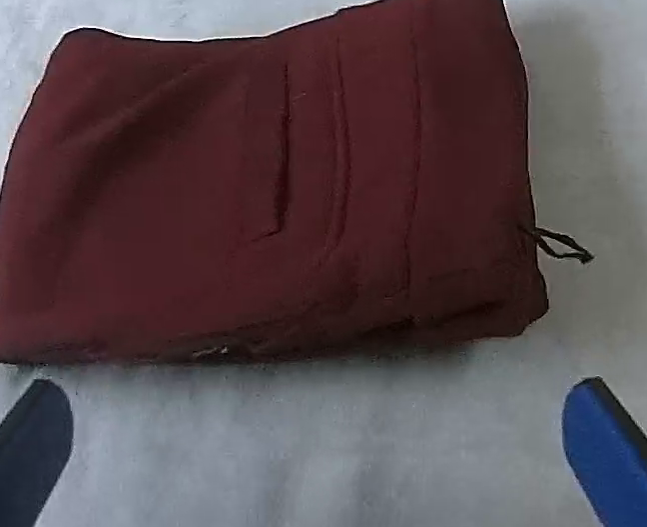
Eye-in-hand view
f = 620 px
<question>What is the true 3D distance from pixel [166, 63] to pixel [435, 497]?</question>
<answer>11.0 inches</answer>
<question>What is the true 3D distance from pixel [63, 379] to pixel [207, 478]?</question>
<answer>4.3 inches</answer>
<question>What is the true 3D distance from pixel [284, 367] to pixel [267, 143]?</question>
<answer>4.3 inches</answer>
<question>What distance separates pixel [166, 63] from the camera?</question>
<answer>13.5 inches</answer>
<question>What's the depth of pixel [284, 367] in this frame?</question>
<answer>11.8 inches</answer>
